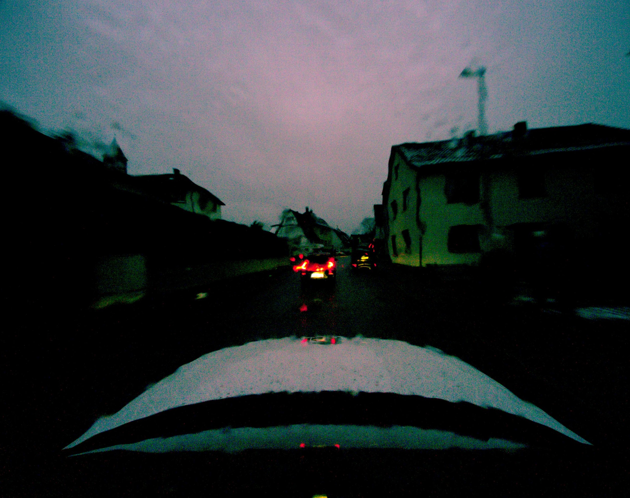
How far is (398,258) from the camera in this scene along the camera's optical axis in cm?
1769

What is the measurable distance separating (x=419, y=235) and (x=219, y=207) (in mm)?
33646

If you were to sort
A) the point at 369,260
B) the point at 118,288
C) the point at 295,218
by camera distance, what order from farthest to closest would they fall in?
the point at 295,218, the point at 369,260, the point at 118,288

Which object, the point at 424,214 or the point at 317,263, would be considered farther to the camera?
the point at 424,214

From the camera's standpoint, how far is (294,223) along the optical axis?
51913 mm

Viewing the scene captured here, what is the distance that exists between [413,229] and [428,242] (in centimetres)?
112

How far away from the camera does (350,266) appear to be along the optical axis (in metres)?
17.0

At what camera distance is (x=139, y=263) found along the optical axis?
723cm

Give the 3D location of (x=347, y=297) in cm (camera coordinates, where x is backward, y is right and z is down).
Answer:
(-767, 91, 159)

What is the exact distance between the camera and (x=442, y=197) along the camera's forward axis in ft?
42.2

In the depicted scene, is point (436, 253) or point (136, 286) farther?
point (436, 253)

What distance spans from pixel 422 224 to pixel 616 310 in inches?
341

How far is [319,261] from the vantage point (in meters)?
9.73

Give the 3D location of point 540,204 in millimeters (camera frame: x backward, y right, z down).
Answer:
(-11971, 11226, -2160)

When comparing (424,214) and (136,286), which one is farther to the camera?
(424,214)

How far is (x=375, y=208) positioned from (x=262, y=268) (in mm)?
37161

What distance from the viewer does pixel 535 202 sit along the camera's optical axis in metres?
12.0

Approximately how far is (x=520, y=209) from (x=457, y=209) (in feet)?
9.73

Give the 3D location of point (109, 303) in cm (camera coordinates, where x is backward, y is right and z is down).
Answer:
(-632, -564, 149)

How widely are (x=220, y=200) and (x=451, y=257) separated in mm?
34956

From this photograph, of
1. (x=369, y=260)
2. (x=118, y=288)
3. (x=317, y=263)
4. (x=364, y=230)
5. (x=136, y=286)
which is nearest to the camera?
(x=118, y=288)

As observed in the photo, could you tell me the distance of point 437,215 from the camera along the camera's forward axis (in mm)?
12880

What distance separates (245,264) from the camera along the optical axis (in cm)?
1503
